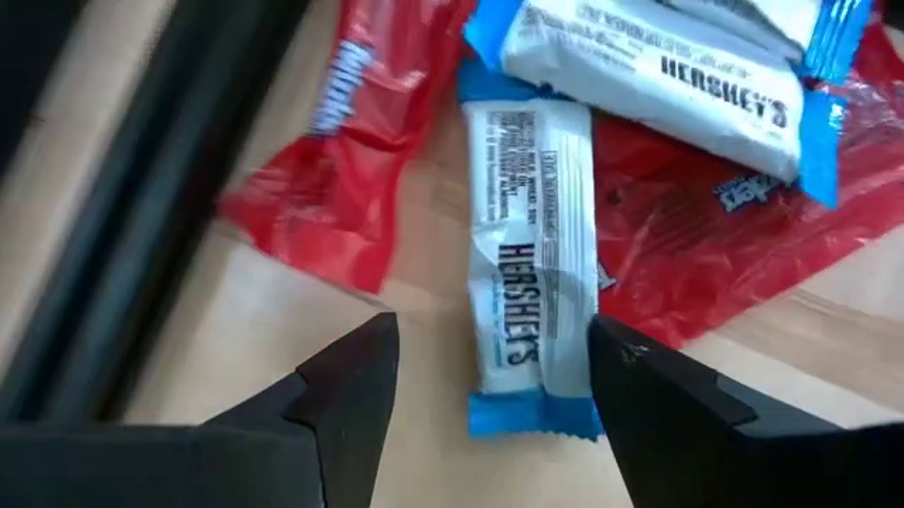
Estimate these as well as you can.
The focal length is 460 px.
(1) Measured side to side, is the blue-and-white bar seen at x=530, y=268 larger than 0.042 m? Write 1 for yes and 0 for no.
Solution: 0
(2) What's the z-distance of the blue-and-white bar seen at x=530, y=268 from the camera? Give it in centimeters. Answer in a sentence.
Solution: The blue-and-white bar seen at x=530, y=268 lies at roughly 10.4 cm from the camera.
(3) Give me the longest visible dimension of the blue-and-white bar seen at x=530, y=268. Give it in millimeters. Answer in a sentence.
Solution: The overall length of the blue-and-white bar seen at x=530, y=268 works out to 82 mm.
